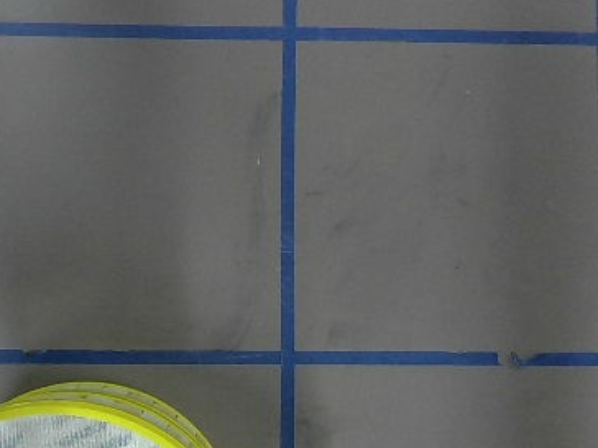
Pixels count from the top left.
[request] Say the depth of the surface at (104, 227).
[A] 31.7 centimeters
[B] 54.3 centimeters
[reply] B
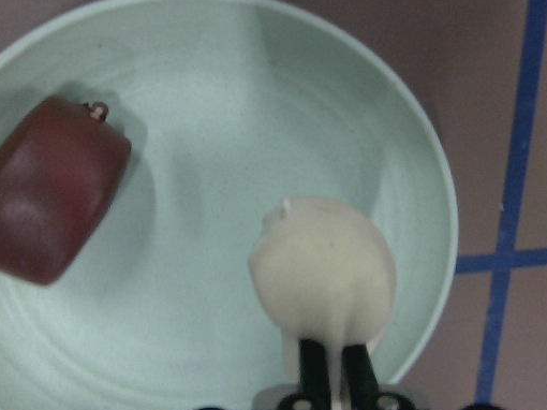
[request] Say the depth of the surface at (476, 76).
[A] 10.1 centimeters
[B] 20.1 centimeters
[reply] B
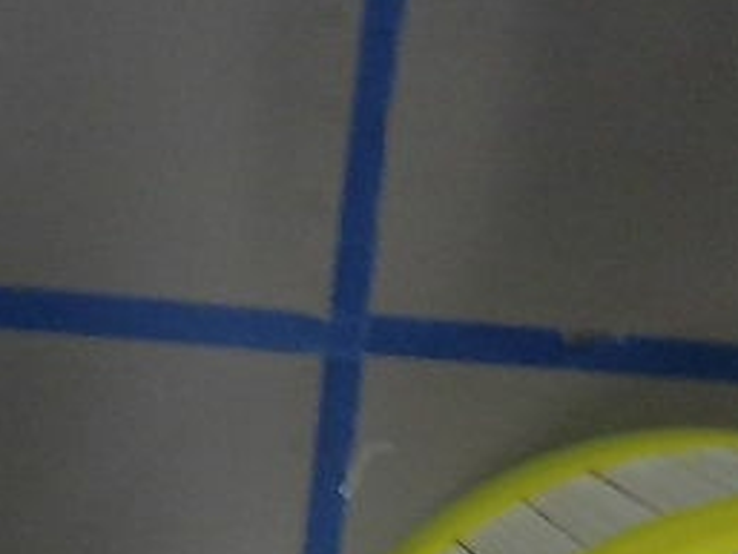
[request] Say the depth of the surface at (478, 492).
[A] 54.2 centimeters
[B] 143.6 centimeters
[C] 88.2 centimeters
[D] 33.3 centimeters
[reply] D
